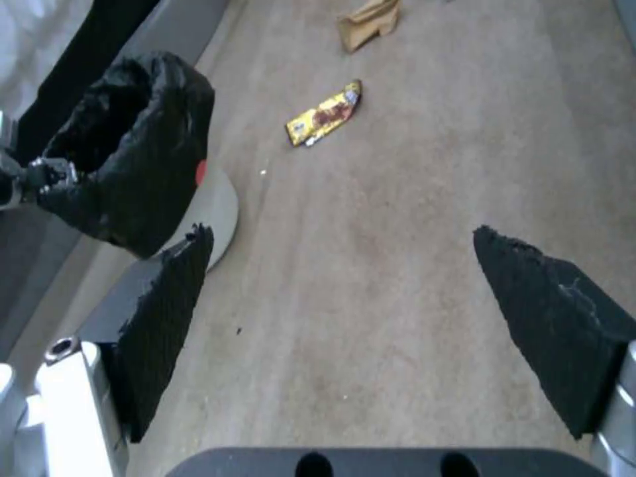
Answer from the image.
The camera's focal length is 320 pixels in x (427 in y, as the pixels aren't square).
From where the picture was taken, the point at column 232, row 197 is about 0.71 meters away.
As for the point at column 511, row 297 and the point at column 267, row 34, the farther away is the point at column 267, row 34.
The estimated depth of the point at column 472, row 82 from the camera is 0.67 meters.
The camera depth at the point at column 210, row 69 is 1.17 meters.
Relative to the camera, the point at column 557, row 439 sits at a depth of 0.36 meters.
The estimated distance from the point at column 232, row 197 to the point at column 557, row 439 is 0.63 meters.
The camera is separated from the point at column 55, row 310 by 0.81 meters.
